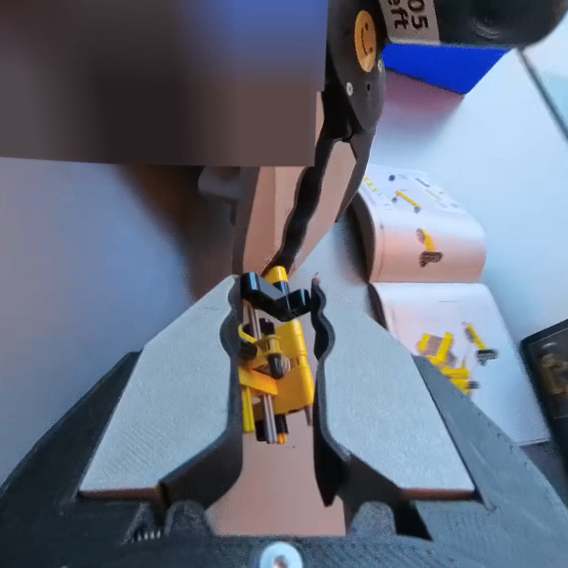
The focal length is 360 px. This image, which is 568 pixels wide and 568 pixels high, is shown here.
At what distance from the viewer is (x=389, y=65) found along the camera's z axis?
42.0 centimetres

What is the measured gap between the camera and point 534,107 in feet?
1.644

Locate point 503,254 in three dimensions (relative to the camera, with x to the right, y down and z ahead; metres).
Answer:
(0.190, -0.023, 0.323)

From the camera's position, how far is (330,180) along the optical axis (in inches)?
7.39

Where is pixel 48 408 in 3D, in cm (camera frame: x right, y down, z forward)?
(-10.8, 5.8, 16.0)

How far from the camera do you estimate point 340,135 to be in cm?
20.1

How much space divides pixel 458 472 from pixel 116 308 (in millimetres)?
180

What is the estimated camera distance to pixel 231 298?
0.399ft

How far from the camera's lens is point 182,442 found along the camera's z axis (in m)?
0.068

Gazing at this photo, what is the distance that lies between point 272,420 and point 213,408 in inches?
2.80

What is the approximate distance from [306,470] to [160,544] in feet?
0.481

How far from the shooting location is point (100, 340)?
0.183 metres

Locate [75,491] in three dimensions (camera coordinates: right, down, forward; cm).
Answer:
(-3.6, 3.6, 5.9)

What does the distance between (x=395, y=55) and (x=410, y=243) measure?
25.9 centimetres

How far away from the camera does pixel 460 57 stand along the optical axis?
412 millimetres

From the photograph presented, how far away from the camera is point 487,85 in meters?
0.490

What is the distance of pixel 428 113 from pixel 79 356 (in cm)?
40.5

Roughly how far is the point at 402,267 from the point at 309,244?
11.1 cm
